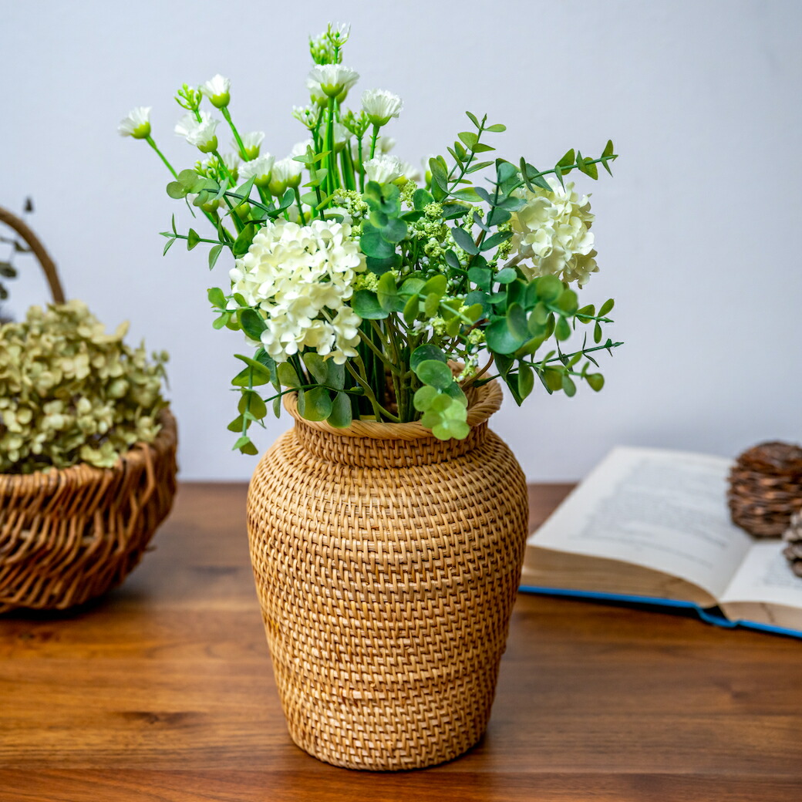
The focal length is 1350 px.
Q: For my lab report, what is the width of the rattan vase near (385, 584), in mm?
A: Close to 169 mm.
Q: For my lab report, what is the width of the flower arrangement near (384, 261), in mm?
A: Close to 331 mm.
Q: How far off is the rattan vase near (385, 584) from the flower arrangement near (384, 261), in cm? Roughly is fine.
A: Straight line: 20 cm.
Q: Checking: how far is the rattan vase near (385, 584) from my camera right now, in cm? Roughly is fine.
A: That's 85 cm.
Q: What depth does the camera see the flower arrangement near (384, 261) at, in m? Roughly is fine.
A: Looks like 0.81 m.
